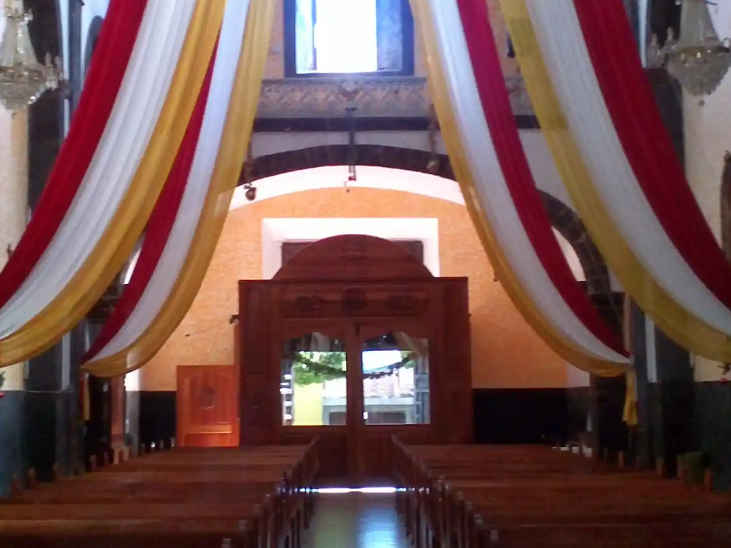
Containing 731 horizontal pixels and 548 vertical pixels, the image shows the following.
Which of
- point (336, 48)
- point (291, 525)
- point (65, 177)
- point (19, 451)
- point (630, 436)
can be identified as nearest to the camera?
point (65, 177)

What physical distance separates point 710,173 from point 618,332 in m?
3.95

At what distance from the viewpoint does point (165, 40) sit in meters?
6.61

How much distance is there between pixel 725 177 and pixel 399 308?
7.45 meters

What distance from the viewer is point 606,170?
6.93 metres

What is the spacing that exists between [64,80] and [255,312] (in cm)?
689

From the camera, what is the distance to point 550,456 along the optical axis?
40.9 feet

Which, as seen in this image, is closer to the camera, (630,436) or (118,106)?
(118,106)

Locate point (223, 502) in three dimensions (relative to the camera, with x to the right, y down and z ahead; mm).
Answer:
(-788, 1269, 7465)

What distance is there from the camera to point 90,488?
8537mm

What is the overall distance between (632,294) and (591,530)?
1.88m

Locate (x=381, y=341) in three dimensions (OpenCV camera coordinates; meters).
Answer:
(0.22, 0.93, 18.64)

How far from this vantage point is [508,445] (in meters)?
16.1

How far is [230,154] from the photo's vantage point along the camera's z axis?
9039 mm

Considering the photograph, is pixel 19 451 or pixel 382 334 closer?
pixel 19 451

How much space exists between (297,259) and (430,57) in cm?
919

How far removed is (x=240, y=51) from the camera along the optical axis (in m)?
9.14

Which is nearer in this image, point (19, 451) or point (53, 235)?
point (53, 235)

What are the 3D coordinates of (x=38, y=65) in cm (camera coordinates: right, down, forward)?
(-233, -149, 943)

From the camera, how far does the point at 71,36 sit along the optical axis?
42.1 ft

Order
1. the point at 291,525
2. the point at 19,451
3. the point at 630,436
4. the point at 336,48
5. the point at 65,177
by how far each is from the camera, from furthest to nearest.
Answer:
the point at 336,48
the point at 630,436
the point at 19,451
the point at 291,525
the point at 65,177

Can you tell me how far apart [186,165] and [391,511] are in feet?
22.6

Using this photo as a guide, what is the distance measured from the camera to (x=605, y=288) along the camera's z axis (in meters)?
15.8
